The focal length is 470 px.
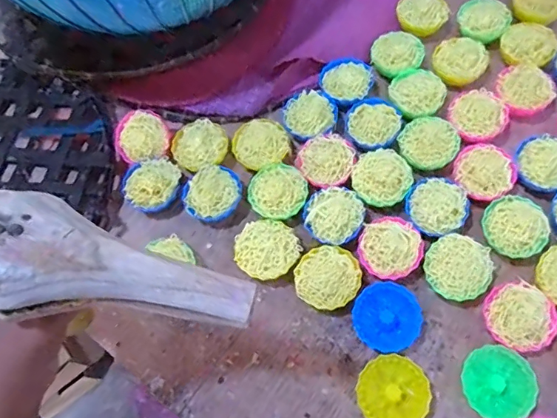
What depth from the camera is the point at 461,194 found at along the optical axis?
0.453 meters

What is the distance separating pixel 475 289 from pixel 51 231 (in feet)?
1.132

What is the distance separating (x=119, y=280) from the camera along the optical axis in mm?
267

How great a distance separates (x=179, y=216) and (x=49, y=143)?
186 mm

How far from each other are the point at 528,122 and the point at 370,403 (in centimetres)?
34.7

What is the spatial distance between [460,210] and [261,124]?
228mm

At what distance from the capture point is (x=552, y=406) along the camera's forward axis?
0.405m

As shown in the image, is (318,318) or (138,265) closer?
(138,265)

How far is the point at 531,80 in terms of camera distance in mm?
477

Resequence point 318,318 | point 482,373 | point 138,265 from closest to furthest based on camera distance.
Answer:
point 138,265, point 482,373, point 318,318

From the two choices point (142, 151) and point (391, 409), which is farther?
point (142, 151)

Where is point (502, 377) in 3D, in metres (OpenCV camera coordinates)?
(0.194, 0.146, 0.396)

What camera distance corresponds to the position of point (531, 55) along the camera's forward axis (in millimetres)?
504

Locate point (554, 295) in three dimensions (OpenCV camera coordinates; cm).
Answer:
(25.0, 7.8, 41.0)

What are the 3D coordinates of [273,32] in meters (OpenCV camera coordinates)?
(-0.006, -0.220, 0.591)

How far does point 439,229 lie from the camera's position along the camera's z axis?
445mm

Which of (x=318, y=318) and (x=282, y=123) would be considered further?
(x=282, y=123)

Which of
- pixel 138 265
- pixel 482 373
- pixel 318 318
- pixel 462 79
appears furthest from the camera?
pixel 462 79

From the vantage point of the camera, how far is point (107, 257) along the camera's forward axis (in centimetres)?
27.0

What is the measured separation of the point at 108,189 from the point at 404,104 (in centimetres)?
33.5

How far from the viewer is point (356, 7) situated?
0.597m

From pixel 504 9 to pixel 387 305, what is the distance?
37.8 centimetres

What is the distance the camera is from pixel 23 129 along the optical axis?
1.912 ft
